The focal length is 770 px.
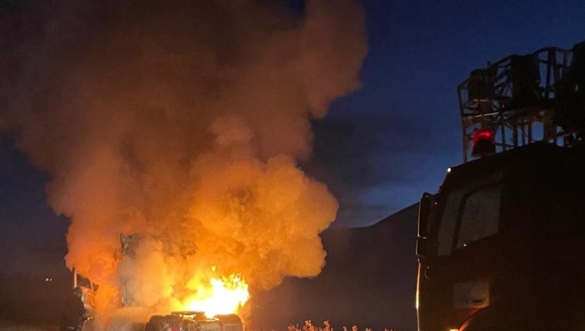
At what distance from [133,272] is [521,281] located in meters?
18.9

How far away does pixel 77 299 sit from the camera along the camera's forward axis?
15856 mm

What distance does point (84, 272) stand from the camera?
26.4 m

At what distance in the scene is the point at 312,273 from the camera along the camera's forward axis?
2428 cm

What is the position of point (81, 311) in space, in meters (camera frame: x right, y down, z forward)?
(-4.36, 3.01, 15.65)

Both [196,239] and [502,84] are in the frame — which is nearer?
[502,84]

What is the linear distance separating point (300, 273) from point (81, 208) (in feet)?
26.1

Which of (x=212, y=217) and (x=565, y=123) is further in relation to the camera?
(x=212, y=217)

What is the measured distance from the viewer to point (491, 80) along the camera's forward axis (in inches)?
360

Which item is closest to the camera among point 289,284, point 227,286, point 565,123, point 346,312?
point 565,123

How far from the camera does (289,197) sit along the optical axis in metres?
23.5

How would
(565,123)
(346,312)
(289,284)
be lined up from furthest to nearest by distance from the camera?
(289,284) > (346,312) > (565,123)

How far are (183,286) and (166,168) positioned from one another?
4449 mm

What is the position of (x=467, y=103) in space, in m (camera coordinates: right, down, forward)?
(2.18, -0.76, 9.62)

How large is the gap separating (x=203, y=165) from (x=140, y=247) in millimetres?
3299

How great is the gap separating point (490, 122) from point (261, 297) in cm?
3936

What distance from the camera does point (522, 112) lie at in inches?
332

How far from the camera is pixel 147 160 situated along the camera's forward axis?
26.3m

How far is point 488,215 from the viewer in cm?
724

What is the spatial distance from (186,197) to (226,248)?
2494 mm

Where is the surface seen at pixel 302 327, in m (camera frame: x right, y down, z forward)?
(0.51, 8.29, 39.07)

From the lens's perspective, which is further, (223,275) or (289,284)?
(289,284)

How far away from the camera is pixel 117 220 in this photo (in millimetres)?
25597
